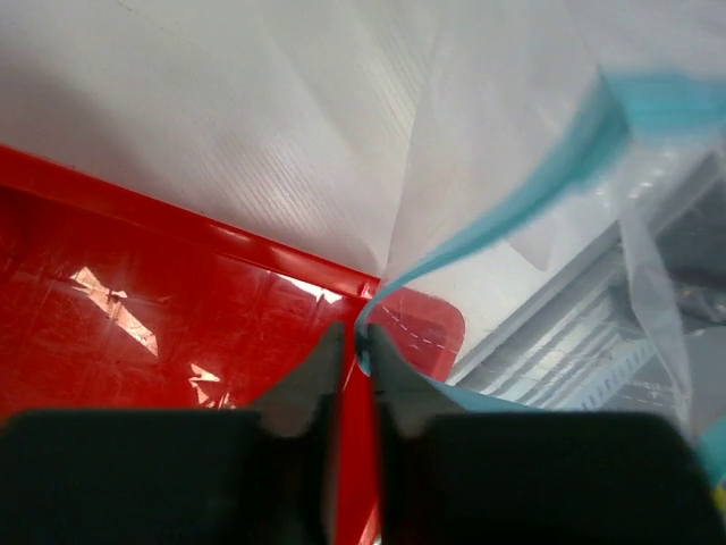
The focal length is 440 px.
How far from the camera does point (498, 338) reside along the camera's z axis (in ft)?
1.237

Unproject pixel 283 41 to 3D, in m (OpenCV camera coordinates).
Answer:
(-0.047, -0.134, 0.251)

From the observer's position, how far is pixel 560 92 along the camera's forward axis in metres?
0.329

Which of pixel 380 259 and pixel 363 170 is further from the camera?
pixel 380 259

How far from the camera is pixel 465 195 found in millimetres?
322

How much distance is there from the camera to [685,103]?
1.266ft

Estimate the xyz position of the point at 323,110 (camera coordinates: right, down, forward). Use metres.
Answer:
(-0.025, -0.101, 0.270)

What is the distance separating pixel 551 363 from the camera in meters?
0.409

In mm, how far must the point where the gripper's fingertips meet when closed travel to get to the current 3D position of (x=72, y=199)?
121

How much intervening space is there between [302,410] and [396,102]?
0.252 m

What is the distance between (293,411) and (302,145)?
0.222 m

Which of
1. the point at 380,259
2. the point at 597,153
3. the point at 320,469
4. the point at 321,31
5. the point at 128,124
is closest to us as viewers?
the point at 320,469

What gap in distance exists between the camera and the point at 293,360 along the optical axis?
11.82 inches

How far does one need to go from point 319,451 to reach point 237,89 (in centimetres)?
23.0

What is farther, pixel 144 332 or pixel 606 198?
pixel 606 198

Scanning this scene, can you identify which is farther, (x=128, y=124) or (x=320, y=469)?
(x=128, y=124)

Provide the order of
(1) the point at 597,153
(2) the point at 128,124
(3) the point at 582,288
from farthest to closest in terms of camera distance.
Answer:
(3) the point at 582,288, (1) the point at 597,153, (2) the point at 128,124

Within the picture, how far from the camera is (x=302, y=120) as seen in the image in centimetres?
26.7

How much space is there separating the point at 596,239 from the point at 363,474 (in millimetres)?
282

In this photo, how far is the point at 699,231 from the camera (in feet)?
1.379

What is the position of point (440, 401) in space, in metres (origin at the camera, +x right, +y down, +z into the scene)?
(0.014, 0.023, 0.083)

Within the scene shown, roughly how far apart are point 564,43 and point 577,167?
0.094 metres

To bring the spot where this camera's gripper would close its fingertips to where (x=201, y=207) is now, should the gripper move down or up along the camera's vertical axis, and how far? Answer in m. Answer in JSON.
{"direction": "up", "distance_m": 0.060}

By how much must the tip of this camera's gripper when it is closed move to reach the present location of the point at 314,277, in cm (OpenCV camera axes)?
(-2.2, -1.9, 6.5)

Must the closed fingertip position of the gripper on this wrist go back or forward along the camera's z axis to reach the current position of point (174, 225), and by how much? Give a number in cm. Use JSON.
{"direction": "forward", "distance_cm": 3.4}

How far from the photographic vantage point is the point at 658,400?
19.29 inches

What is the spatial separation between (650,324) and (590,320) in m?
0.087
